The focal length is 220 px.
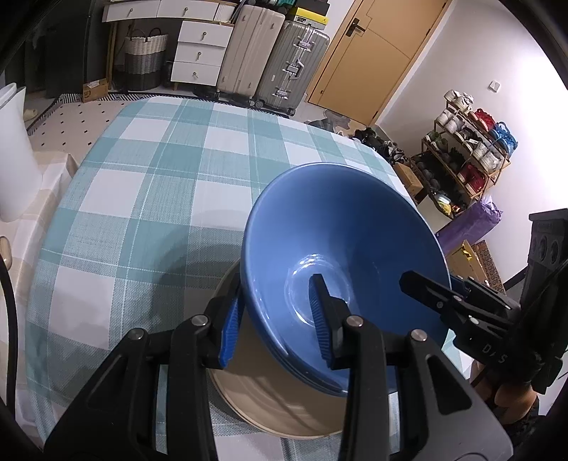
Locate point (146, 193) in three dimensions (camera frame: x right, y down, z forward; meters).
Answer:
(-0.186, -0.040, 0.266)

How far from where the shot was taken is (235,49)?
1.294m

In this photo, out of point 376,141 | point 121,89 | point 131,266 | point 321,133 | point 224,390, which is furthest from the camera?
point 376,141

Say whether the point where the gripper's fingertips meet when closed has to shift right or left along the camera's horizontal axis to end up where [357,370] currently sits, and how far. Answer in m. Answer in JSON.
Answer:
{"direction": "right", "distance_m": 0.025}

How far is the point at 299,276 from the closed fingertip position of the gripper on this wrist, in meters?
0.063

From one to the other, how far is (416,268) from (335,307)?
0.454ft

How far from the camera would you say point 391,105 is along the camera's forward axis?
7.972 ft

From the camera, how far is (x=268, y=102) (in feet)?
5.760

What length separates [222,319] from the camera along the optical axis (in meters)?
0.081

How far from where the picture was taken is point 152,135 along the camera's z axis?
339 millimetres

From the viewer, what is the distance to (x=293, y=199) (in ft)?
0.564

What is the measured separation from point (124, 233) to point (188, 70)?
179.7 cm

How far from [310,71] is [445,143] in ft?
4.752

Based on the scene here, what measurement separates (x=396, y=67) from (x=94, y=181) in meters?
3.101

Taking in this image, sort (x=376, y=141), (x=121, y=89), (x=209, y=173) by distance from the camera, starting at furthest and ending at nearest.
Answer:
(x=376, y=141) > (x=121, y=89) > (x=209, y=173)

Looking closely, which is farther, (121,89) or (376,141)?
(376,141)

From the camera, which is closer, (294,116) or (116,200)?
(116,200)

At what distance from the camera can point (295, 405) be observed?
0.524 ft

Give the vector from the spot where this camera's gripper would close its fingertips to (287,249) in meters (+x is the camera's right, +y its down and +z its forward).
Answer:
(0.008, -0.011, 0.051)

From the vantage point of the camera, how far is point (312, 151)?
0.497 metres

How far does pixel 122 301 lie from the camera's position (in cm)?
17.6

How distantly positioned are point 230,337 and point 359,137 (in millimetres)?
2340

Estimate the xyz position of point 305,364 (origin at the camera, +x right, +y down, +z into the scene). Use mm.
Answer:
(14, 71, 90)

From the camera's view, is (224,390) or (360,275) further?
(360,275)

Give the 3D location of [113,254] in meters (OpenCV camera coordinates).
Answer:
(-0.193, 0.039, 0.200)

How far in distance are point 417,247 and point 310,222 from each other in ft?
0.367

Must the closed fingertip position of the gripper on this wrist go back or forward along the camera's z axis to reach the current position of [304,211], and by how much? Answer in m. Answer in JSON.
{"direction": "forward", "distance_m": 0.054}
